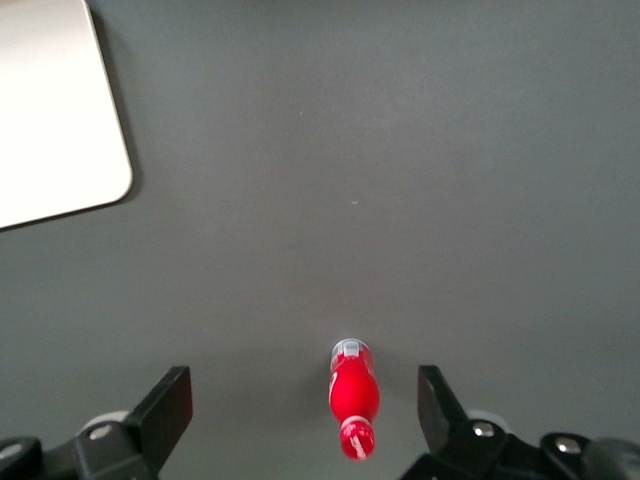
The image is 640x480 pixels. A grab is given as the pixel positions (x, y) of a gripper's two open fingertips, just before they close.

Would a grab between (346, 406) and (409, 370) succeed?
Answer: No

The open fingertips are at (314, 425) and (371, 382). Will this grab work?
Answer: No

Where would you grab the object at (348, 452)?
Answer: [[320, 437], [384, 404]]

